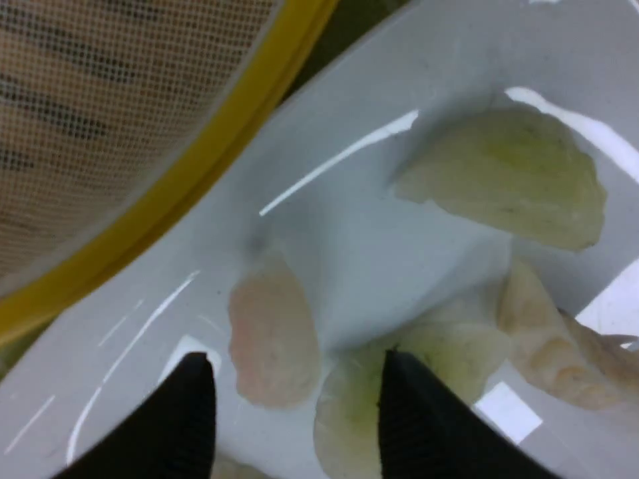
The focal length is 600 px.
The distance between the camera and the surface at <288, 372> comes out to 16.4 centimetres.
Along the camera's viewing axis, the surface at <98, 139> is 12.9 centimetres out.
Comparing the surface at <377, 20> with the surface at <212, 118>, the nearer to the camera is the surface at <212, 118>.
